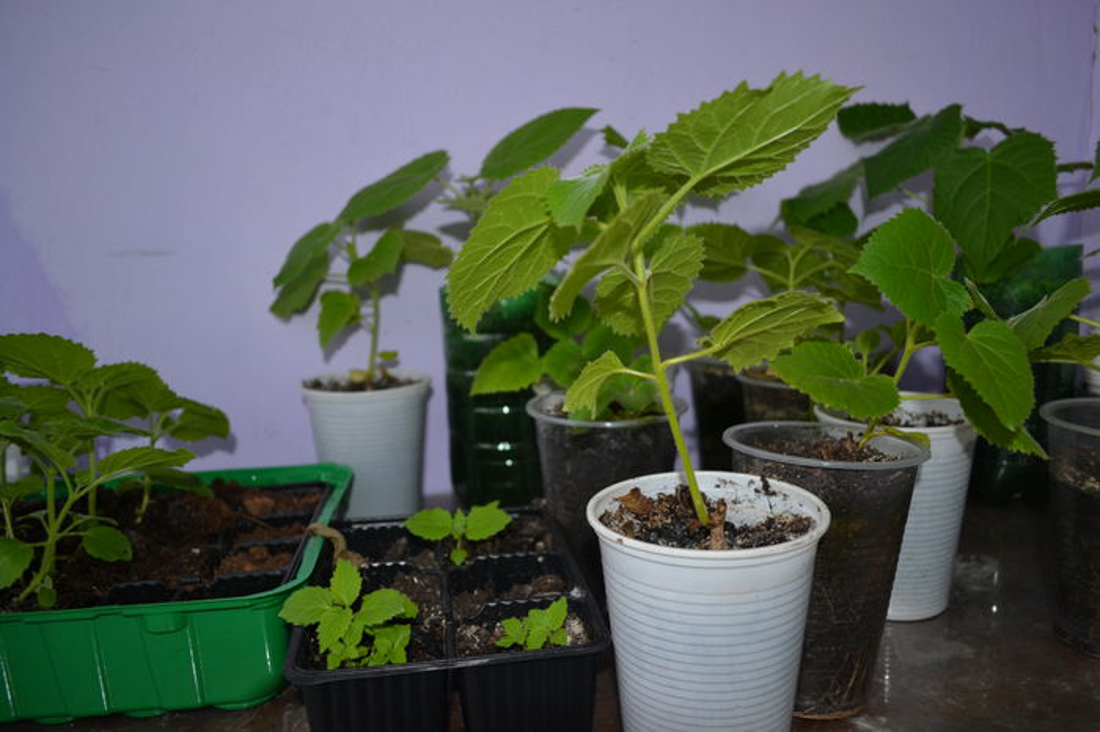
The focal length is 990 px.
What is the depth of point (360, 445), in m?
0.512
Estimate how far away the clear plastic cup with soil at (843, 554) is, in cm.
34.7
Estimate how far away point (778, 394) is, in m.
0.475
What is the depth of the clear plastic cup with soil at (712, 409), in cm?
54.4
